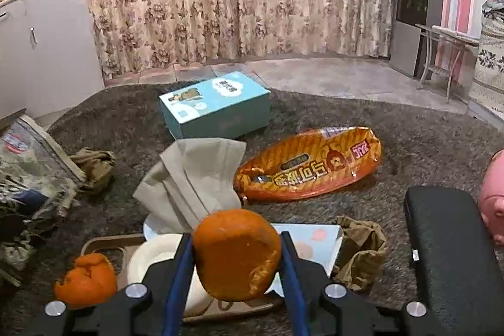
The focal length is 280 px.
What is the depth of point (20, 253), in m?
0.165
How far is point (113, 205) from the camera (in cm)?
24.2
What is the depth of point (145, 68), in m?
2.142
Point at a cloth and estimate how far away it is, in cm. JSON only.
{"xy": [189, 185], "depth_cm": 19.7}
